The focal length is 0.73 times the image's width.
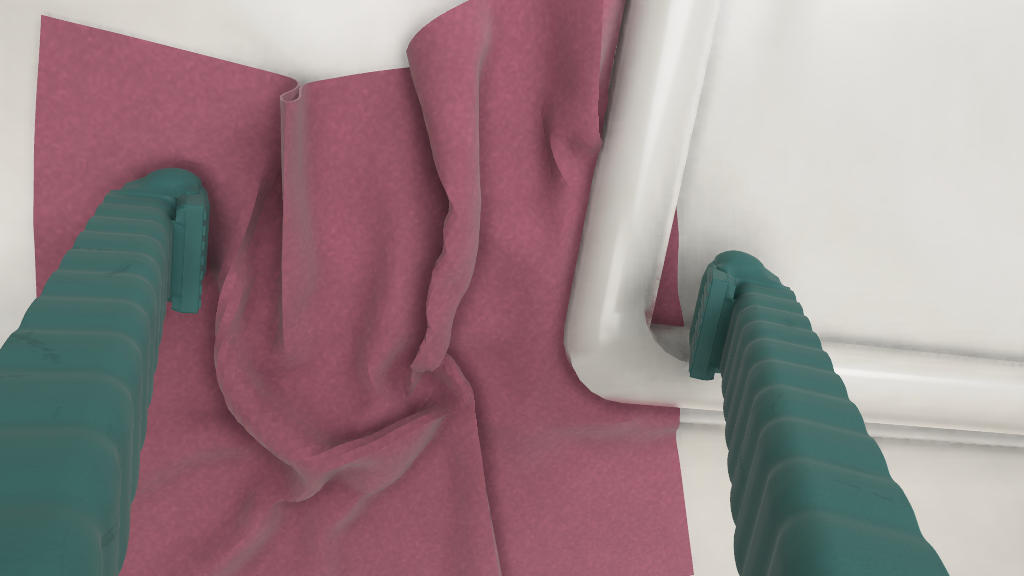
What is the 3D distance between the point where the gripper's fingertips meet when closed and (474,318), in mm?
31

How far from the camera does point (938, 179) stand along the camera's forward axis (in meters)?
0.34

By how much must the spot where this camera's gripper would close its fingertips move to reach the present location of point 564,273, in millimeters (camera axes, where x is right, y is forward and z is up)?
(43, 15, -2)

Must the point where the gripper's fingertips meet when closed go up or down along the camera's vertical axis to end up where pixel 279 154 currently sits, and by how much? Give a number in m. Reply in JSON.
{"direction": "up", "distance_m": 0.044}

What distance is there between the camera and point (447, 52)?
0.28m

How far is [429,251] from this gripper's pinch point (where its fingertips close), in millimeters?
16

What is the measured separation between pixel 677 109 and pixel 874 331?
0.512ft

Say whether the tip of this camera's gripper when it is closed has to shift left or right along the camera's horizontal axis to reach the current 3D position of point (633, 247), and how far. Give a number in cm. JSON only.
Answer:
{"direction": "right", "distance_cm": 6.9}

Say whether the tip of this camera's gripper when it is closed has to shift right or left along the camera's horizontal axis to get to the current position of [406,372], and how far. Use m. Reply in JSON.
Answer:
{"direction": "left", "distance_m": 0.024}

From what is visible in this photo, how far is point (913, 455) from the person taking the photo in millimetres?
395

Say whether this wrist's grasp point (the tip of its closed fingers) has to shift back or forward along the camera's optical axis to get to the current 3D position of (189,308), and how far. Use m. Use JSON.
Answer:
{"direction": "back", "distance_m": 0.045}

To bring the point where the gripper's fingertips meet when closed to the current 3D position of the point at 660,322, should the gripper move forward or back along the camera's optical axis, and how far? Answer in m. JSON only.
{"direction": "forward", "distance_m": 0.031}

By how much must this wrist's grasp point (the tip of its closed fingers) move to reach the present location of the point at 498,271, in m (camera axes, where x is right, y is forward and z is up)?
(0.015, 0.018, -0.001)

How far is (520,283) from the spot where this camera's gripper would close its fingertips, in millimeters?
30

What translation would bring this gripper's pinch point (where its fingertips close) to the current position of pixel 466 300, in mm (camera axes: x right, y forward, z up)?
(1, 22, -13)

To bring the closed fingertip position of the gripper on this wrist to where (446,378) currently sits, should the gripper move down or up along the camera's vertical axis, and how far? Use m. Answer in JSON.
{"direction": "down", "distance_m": 0.046}

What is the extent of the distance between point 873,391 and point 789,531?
0.26 meters

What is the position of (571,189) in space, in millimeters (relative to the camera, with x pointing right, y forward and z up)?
(24, 308, 40)

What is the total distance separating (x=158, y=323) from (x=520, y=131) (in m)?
0.17

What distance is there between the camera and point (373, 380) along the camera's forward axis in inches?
12.33
